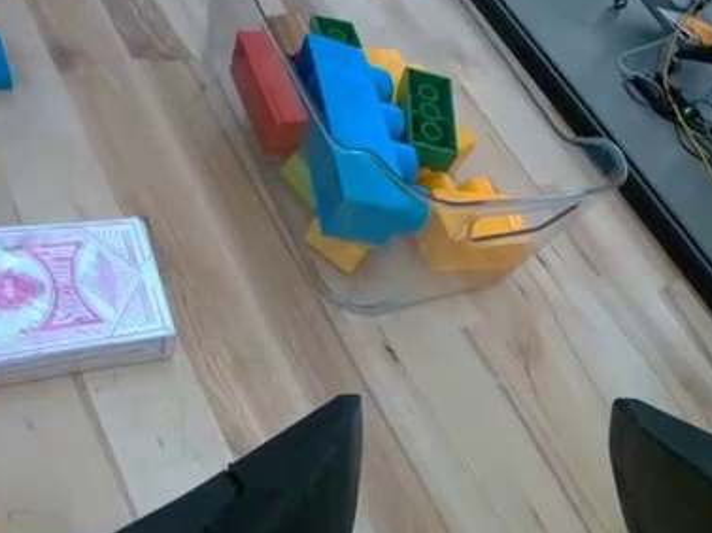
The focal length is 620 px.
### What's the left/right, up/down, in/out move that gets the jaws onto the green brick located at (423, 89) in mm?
Left: 16 mm; up: 53 mm; forward: 322 mm

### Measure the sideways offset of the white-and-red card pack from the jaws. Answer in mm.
Left: 174 mm

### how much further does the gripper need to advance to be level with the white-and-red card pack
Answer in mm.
141 mm

